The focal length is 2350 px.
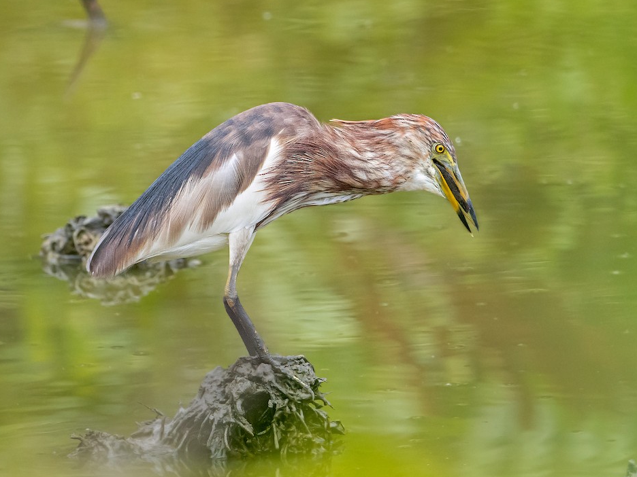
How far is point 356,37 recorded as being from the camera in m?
24.5

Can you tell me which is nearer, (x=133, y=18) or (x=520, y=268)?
(x=520, y=268)

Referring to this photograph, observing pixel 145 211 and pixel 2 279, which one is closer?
pixel 145 211

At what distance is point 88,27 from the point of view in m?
27.0

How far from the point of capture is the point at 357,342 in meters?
12.5

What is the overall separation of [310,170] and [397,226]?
18.0ft

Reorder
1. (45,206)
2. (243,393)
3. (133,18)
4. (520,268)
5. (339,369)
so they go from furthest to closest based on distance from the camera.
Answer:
1. (133,18)
2. (45,206)
3. (520,268)
4. (339,369)
5. (243,393)

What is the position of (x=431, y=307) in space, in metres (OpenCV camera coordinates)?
(0.64, 0.39, 13.30)

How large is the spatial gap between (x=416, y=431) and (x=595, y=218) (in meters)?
5.06

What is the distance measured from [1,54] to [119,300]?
11472mm

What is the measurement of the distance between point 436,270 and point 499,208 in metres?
1.75

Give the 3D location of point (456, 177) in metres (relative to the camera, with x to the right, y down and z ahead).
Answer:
(0.62, -0.28, 10.56)

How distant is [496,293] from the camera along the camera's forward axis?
1351 centimetres

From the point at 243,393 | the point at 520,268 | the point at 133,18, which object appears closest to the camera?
the point at 243,393

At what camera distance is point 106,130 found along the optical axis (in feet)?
66.6

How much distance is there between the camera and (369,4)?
2647 cm

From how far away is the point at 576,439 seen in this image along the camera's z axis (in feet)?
33.7

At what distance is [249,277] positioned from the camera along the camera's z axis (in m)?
14.5

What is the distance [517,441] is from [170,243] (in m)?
1.77

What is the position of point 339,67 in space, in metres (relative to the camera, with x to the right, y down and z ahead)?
(0.21, -1.65, 22.62)

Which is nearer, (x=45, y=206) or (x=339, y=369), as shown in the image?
(x=339, y=369)

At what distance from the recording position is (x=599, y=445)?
10.2m

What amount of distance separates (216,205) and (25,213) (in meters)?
7.10
